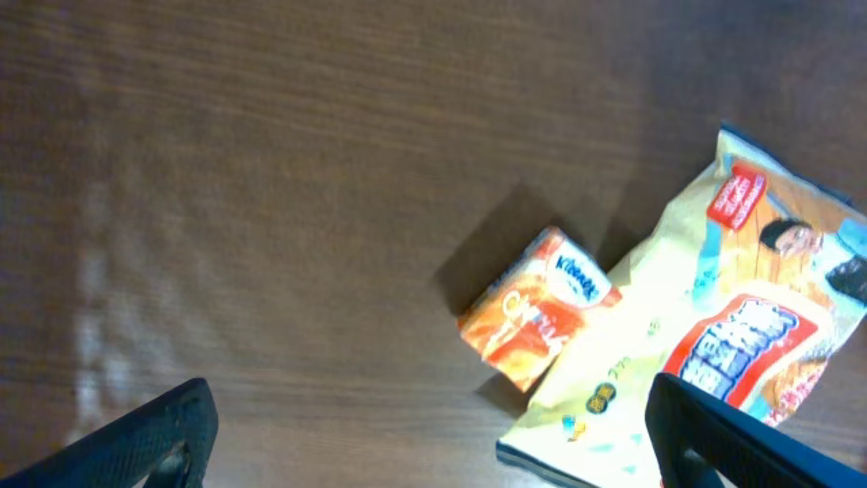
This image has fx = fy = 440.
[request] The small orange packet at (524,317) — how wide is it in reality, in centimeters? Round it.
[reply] 5 cm
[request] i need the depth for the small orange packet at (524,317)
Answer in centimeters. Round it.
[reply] 23 cm
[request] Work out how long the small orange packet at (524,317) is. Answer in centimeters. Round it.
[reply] 8 cm
